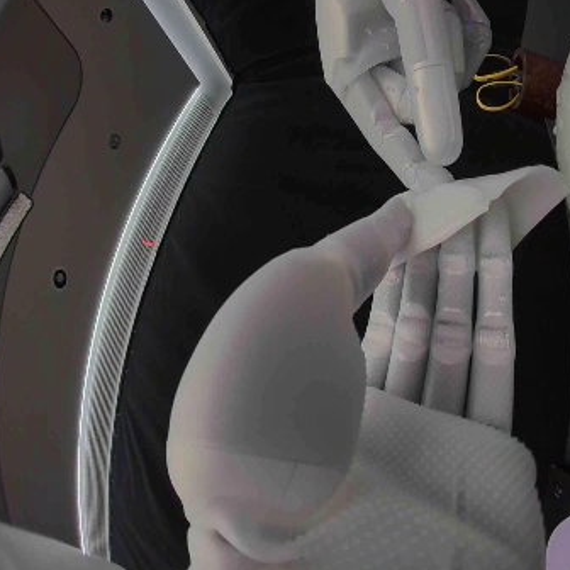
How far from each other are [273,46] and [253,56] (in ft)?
0.60

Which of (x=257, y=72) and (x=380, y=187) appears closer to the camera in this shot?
(x=380, y=187)

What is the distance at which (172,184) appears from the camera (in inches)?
52.00

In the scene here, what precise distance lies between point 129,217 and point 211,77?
0.86 m

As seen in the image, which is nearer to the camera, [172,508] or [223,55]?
[172,508]

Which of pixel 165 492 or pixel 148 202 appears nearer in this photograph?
pixel 165 492

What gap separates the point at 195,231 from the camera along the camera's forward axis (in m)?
1.14

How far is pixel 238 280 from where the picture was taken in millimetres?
889

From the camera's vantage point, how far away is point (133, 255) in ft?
4.11

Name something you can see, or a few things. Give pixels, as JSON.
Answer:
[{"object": "folded white sheet face mask", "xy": [496, 192]}]

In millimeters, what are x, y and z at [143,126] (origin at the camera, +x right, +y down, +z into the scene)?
(-862, -714, 1128)

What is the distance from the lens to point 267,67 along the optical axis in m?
1.18

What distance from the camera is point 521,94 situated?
0.16 meters

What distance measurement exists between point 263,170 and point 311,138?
0.24 meters

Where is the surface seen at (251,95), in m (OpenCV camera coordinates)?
(-0.240, -0.911, 1.244)

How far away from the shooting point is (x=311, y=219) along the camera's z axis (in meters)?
0.78

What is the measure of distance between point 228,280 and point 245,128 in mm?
707

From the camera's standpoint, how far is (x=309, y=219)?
2.566 feet
